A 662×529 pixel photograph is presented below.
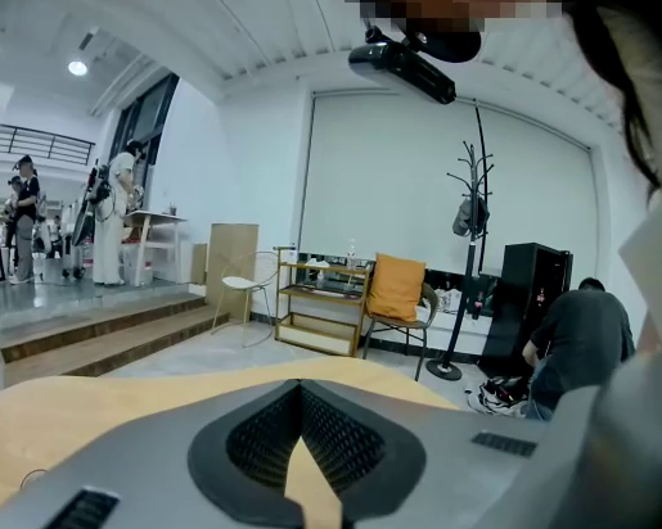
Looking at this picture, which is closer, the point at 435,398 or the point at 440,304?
the point at 435,398

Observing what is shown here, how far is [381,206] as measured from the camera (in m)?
1.80

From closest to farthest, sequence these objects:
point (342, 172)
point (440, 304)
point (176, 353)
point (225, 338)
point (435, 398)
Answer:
1. point (435, 398)
2. point (176, 353)
3. point (225, 338)
4. point (440, 304)
5. point (342, 172)

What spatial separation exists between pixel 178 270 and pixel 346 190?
1993 millimetres

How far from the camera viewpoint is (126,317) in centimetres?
91.8

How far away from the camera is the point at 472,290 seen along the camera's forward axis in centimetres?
163.6

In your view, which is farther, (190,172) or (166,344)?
(190,172)

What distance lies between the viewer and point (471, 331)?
1506 mm

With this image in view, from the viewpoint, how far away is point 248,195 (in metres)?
1.83

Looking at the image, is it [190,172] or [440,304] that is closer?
[440,304]

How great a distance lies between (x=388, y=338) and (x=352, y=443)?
1.73m

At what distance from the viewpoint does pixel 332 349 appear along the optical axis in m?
1.39

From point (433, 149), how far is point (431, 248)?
3.167 ft

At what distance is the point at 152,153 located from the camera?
2.55 meters

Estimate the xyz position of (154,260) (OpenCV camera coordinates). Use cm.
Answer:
(-220.3, -11.1, 186.2)

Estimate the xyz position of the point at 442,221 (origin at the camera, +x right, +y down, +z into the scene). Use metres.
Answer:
(1.027, -0.403, 1.702)

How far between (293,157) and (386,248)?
1229 millimetres

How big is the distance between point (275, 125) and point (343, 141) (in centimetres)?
72.5

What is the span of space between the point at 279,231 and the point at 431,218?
140.5 cm

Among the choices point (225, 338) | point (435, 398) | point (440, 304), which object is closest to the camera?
point (435, 398)

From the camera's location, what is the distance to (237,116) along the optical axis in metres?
1.84

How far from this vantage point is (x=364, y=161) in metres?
1.82

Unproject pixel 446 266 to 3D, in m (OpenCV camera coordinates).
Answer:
(1.062, 0.002, 1.697)
